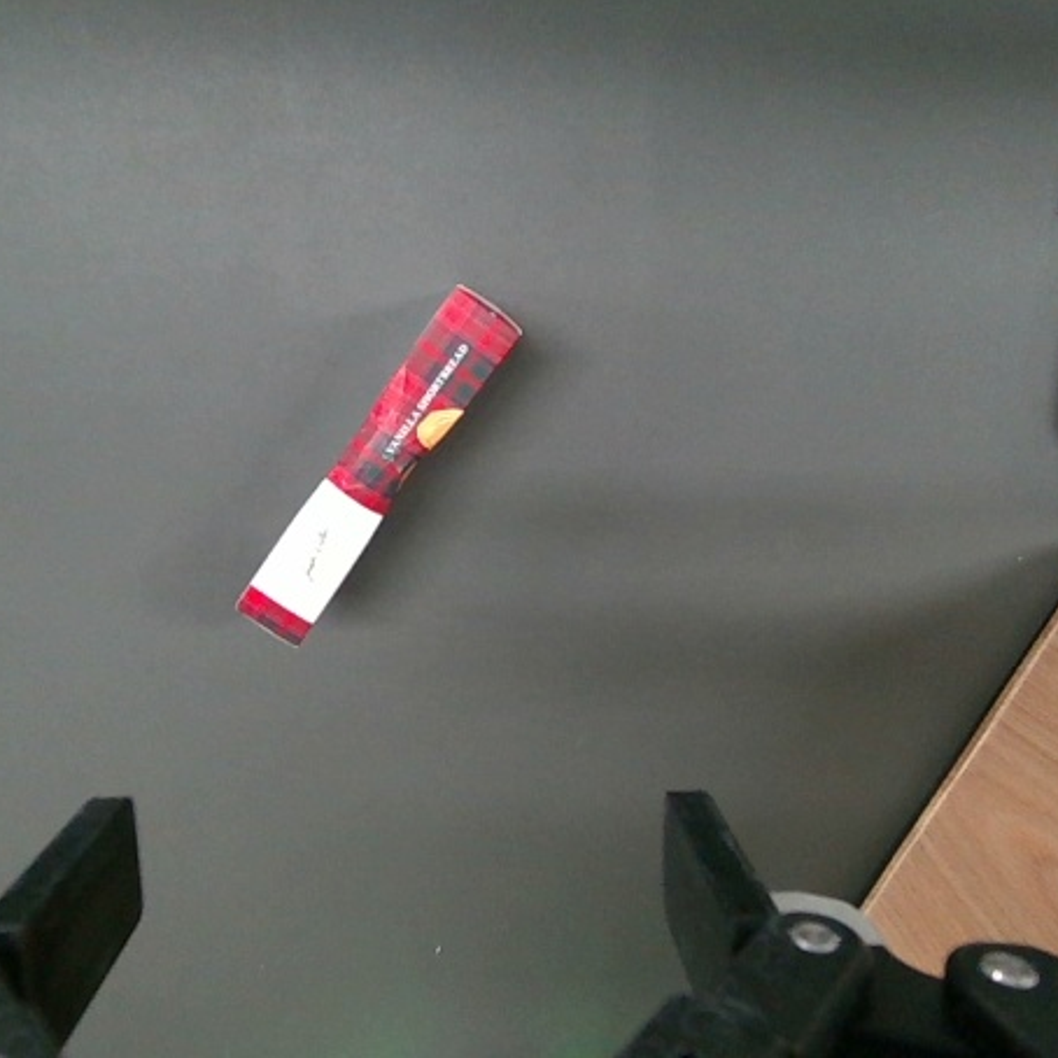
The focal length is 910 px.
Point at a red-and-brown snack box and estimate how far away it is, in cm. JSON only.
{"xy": [378, 464], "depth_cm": 47.6}
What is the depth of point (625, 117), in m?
0.51
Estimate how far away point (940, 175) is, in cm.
51.9
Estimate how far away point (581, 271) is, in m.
0.53
